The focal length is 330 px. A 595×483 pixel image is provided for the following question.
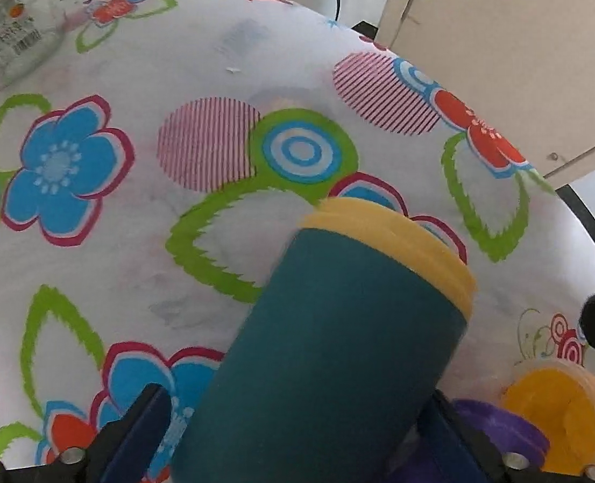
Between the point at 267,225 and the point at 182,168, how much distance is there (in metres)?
0.049

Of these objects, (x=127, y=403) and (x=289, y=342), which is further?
(x=127, y=403)

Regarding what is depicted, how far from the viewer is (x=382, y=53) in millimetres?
177

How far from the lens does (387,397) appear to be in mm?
78

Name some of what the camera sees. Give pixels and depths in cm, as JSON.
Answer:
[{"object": "table", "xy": [207, 72], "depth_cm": 16.1}, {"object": "teal cup", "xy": [325, 379], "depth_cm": 7.7}]

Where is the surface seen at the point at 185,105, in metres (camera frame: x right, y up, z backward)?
(-0.056, 0.072, -0.154)

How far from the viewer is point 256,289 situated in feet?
0.438

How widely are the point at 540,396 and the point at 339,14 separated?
3.685ft

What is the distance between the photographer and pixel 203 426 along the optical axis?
81mm

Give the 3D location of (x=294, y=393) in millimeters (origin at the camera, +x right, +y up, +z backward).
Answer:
(-1, -38, -76)

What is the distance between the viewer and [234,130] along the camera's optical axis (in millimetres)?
152

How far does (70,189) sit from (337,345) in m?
0.148

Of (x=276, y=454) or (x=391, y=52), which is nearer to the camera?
(x=276, y=454)

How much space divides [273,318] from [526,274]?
0.475ft

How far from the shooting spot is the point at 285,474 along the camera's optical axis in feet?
0.229

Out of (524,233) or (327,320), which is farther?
(524,233)

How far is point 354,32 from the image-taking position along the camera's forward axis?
180mm

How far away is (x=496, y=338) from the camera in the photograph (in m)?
0.138
